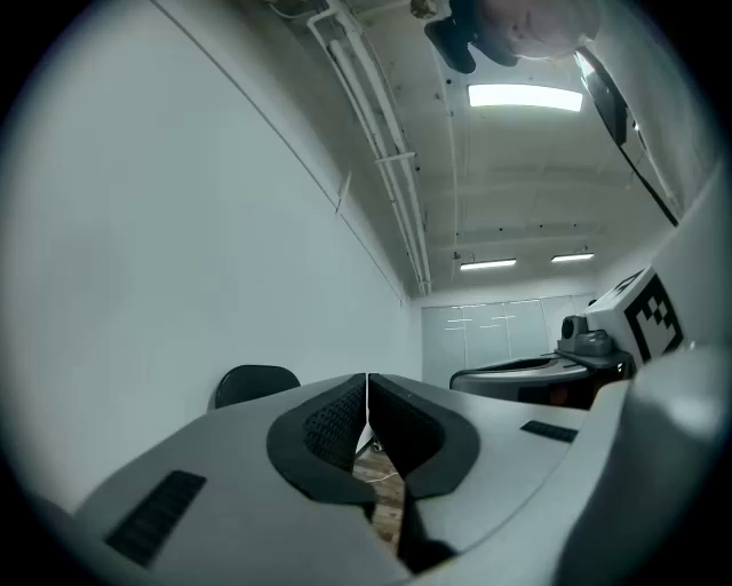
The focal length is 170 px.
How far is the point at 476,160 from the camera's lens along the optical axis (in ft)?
6.74

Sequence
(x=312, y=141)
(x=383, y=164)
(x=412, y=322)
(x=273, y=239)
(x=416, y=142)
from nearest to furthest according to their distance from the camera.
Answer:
1. (x=273, y=239)
2. (x=312, y=141)
3. (x=383, y=164)
4. (x=416, y=142)
5. (x=412, y=322)

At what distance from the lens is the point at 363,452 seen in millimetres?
1344

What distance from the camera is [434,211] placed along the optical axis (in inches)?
124.13

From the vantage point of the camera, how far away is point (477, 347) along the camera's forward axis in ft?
12.09

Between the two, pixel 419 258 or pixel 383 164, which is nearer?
pixel 383 164

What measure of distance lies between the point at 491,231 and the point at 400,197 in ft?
10.38

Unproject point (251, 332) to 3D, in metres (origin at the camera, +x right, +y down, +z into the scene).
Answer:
(-0.456, 0.161, 0.605)

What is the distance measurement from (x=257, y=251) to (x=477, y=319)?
470.3 cm

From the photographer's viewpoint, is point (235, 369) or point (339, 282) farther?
point (339, 282)

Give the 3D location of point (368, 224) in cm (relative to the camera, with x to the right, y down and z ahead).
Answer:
(3.7, -80.0, 197.1)

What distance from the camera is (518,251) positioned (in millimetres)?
3654

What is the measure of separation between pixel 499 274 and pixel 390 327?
150.48 inches

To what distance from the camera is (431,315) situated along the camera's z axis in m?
4.35

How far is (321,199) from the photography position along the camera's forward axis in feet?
3.64

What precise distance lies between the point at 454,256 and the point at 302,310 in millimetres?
3064

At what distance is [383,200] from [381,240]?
904 mm

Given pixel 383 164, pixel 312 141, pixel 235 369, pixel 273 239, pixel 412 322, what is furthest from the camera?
pixel 412 322

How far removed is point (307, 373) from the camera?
871 mm

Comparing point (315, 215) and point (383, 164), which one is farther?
point (383, 164)

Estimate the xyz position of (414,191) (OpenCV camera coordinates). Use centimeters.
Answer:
(52.8, -108.7, 167.8)

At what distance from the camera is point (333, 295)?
1193 mm

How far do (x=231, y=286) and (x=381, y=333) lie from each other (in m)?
1.73
